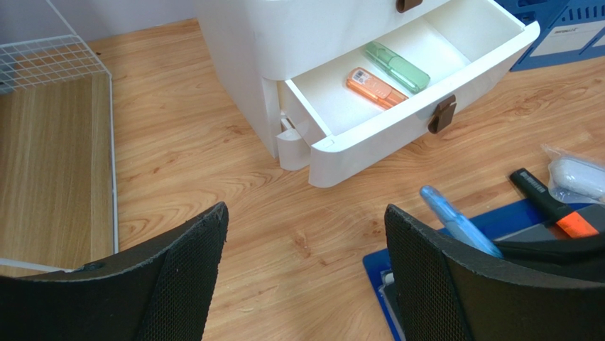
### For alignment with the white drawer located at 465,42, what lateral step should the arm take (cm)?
Close to 18.4 cm right.

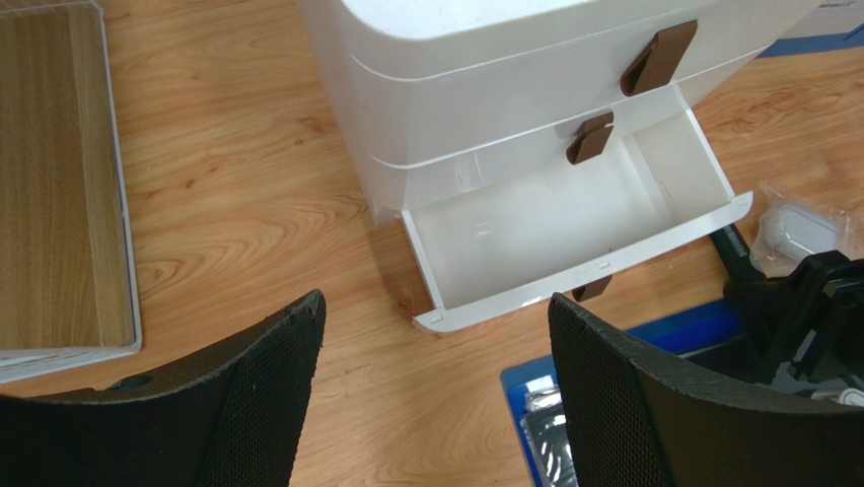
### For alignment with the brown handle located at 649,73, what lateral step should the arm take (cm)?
Close to 9.7 cm right.

